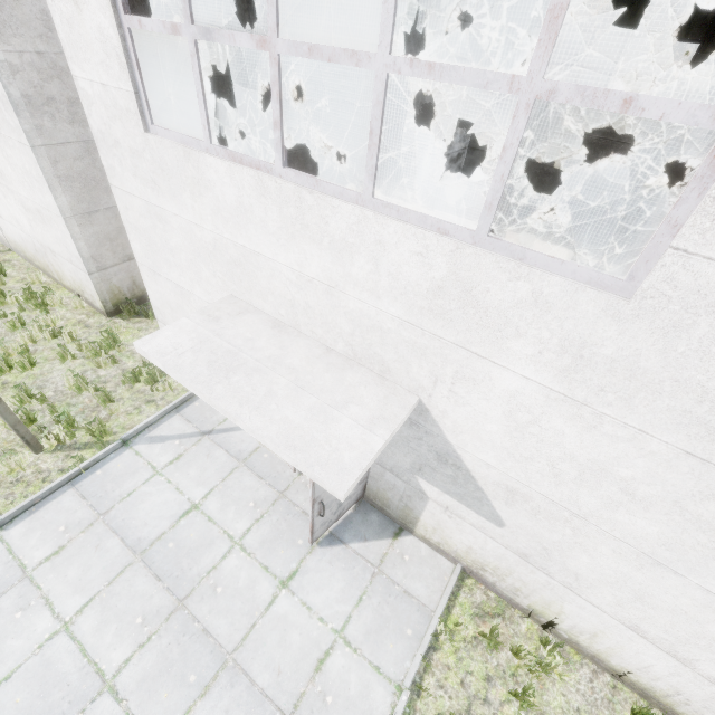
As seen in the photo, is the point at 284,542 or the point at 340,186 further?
the point at 284,542

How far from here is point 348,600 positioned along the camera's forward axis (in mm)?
5203

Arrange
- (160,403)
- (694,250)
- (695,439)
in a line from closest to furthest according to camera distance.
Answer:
(694,250)
(695,439)
(160,403)

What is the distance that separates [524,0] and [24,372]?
20.0 metres

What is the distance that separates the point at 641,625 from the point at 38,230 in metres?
13.5

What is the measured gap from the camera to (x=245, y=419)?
3689mm

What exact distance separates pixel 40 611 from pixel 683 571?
7553mm

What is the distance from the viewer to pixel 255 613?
4980mm

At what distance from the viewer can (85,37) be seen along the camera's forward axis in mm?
4242

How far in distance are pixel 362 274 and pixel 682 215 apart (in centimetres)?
246

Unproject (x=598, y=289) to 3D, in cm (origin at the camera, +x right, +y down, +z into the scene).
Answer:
(174, -49, 258)

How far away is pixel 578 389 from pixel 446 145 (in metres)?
15.1

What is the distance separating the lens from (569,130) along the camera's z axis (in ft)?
47.9

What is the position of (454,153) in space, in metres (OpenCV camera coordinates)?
(4.32, -9.11, 15.97)

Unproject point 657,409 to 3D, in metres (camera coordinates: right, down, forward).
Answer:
(2.30, 0.40, 2.74)

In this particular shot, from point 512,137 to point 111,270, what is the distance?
9.58 m

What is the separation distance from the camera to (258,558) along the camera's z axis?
18.0ft

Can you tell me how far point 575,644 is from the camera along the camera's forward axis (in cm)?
494

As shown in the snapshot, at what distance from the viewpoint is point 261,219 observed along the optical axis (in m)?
4.13

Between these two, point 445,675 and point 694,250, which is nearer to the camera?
point 694,250

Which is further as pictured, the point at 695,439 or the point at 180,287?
the point at 180,287

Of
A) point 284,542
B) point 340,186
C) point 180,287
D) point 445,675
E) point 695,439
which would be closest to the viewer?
point 695,439

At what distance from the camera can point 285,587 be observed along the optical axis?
5.25 meters
